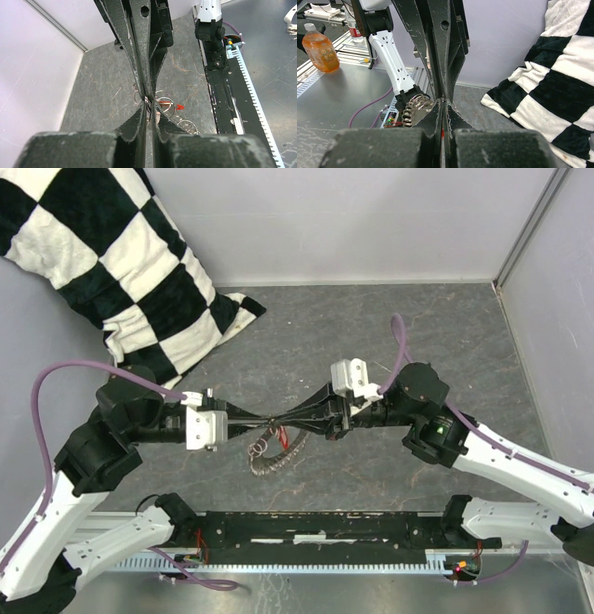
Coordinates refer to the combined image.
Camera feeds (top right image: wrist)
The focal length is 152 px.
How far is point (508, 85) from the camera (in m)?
0.667
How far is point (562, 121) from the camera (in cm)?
50.6
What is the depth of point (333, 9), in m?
1.066
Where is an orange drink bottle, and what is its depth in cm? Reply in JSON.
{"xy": [320, 47], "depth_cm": 59.8}
